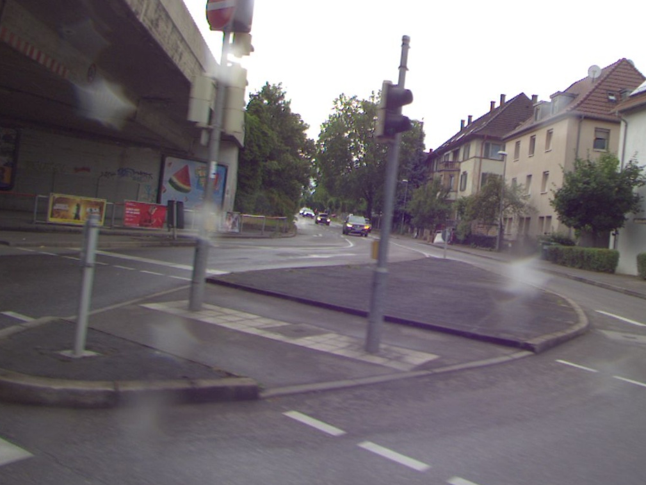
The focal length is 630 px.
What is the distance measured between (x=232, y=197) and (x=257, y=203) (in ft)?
17.4

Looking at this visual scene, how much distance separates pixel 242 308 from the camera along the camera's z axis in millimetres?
8578

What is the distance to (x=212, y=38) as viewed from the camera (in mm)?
7858

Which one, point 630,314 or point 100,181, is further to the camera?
point 100,181

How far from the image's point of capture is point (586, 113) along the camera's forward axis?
39074 mm

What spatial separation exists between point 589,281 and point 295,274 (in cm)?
1380

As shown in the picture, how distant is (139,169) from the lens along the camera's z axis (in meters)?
33.9

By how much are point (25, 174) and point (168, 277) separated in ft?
75.2

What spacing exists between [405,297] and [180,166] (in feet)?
86.5

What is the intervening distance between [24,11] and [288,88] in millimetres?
34192

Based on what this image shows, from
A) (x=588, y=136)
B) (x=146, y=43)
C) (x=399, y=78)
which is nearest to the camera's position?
(x=399, y=78)

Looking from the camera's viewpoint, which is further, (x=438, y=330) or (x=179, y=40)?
(x=179, y=40)

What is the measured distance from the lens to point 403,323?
28.0ft

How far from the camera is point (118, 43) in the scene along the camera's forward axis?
1696 cm

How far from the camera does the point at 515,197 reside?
43850mm

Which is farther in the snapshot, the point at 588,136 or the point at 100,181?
the point at 588,136

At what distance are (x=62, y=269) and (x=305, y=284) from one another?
3827mm

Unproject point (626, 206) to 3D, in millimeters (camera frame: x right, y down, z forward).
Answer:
(14373, -1608, 28376)

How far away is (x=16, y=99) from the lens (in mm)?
23429

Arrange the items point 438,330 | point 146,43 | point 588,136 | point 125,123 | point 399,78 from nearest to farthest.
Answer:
point 399,78
point 438,330
point 146,43
point 125,123
point 588,136

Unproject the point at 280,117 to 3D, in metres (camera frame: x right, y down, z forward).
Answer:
(-3.05, -8.94, 47.35)

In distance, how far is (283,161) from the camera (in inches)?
1793

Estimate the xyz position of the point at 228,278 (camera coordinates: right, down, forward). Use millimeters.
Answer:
(-1536, 566, 10897)
